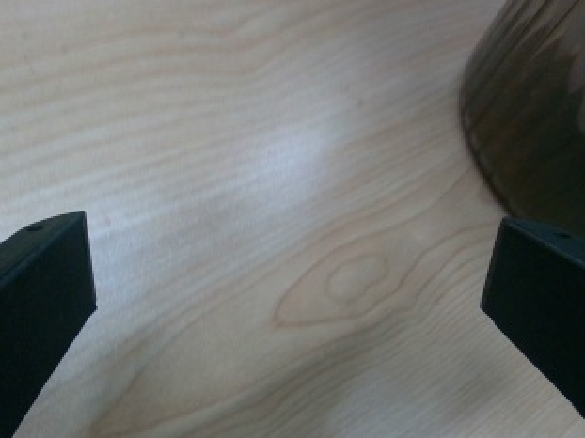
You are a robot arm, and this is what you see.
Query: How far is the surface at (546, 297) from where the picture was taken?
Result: 0.082 m
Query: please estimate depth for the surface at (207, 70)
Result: 0.165 m
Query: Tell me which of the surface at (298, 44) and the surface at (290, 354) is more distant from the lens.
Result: The surface at (298, 44)
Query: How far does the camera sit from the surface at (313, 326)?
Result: 0.125 m
